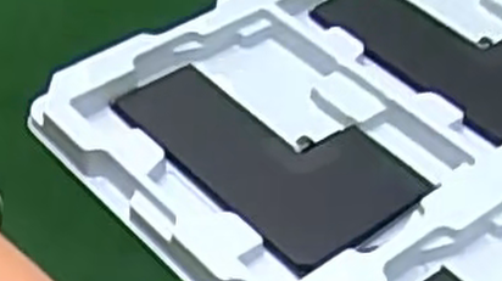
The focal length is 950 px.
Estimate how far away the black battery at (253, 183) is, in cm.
34.6
